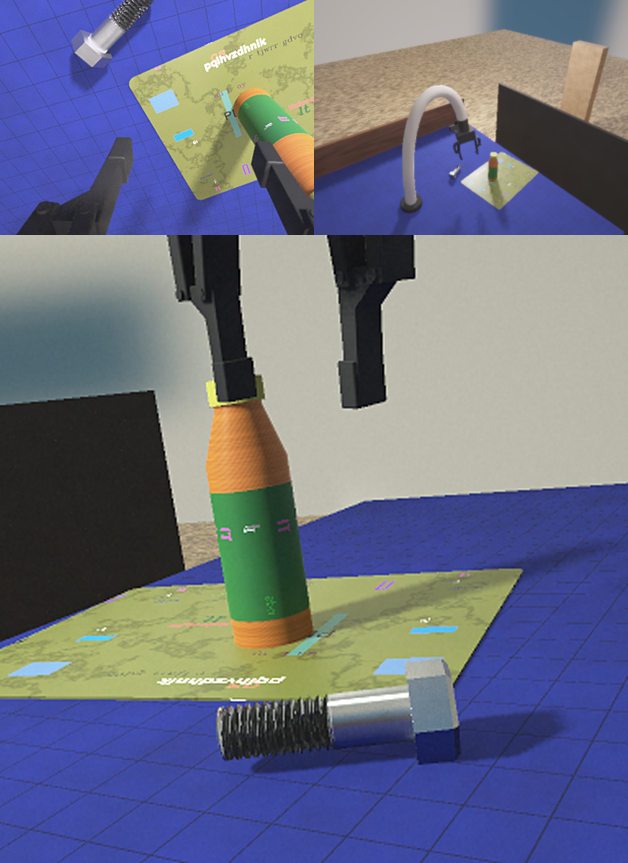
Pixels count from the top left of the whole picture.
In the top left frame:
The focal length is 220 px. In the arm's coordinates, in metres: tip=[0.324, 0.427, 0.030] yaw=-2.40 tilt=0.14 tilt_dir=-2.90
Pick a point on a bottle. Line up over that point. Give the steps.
Bottle: pixel (294, 149)
Where the gripper would land: (172, 69)
Error right in the image ≈ 0.085 m
Error up in the image ≈ -0.028 m
Image right, in the arm's axes = (cos(yaw), sin(yaw)) = (cos(-2.40), sin(-2.40)) = (-0.737, -0.675)
Image up, in the arm's axes = (-sin(yaw), cos(yaw)) = (0.675, -0.737)
Move = error right * image right + error up * image up = 0.085 * (-0.737, -0.675) + (-0.028) * (0.675, -0.737) = (-0.082, -0.037) m
Target = tip + move = (0.324, 0.427) + (-0.082, -0.037) = (0.242, 0.390) m
Distance to move = sqrt((-0.082)^2 + (-0.037)^2) = 0.090 m
Lined up already (within 0.02 m)? 0.090 >= 0.02, so no
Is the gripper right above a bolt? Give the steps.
Bolt: pixel (112, 28)
Where the gripper would land: (172, 69)
Error right in the image ≈ -0.052 m
Error up in the image ≈ 0.048 m
Image right, in the arm's axes = (cos(yaw), sin(yaw)) = (cos(-2.40), sin(-2.40)) = (-0.737, -0.675)
Image up, in the arm's axes = (-sin(yaw), cos(yaw)) = (0.675, -0.737)
Move = error right * image right + error up * image up = -0.052 * (-0.737, -0.675) + 0.048 * (0.675, -0.737) = (0.071, 0.000) m
Target = tip + move = (0.324, 0.427) + (0.071, 0.000) = (0.395, 0.427) m
Distance to move = sqrt(0.071^2 + 0.000^2) = 0.071 m
Lined up (within 0.02 m)? 0.071 >= 0.02, so no
